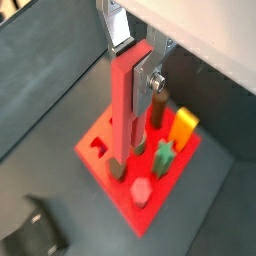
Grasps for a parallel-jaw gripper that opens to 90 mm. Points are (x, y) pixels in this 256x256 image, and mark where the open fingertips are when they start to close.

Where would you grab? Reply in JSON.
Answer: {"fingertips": [[150, 150], [176, 167]]}

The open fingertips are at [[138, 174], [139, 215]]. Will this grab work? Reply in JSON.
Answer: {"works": true}

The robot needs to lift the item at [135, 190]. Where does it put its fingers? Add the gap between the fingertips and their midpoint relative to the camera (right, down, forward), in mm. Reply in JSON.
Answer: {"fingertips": [[126, 190], [154, 197]], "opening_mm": 54, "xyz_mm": [28, 93, 293]}

